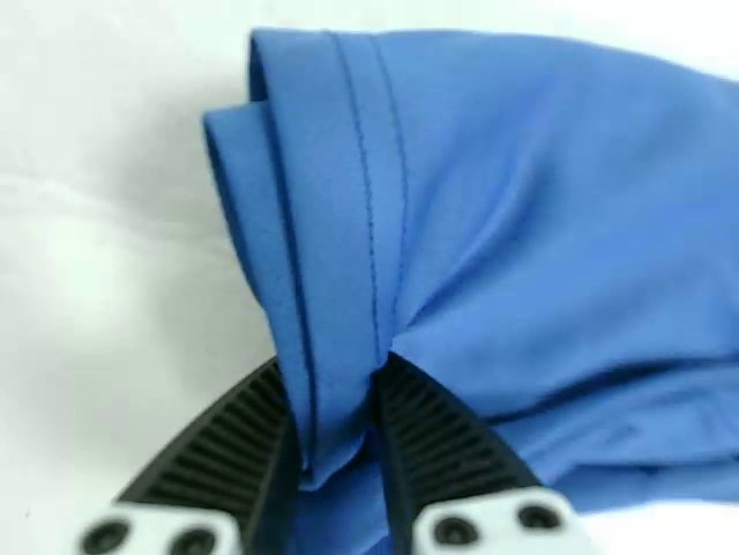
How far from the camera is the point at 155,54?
0.444ft

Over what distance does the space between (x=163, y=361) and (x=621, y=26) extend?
6.49 inches

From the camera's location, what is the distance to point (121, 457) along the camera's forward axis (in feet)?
0.60

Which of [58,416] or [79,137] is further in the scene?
[58,416]

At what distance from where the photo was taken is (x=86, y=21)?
13.3cm

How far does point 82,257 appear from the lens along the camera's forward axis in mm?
157

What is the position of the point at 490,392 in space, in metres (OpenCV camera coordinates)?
(0.034, 0.032, 0.146)

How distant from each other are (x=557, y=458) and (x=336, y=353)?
3.17 inches

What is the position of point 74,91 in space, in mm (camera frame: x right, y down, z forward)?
(-78, -49, 139)

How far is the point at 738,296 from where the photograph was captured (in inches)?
5.96

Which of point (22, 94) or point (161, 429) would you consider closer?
point (22, 94)

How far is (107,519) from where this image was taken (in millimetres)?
73

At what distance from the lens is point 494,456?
0.294 feet

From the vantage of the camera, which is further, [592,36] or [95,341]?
[95,341]

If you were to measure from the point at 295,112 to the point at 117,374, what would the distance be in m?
0.11

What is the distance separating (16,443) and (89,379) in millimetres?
41

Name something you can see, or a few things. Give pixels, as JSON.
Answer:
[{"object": "blue shirt", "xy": [485, 208]}]

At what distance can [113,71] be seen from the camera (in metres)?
0.14
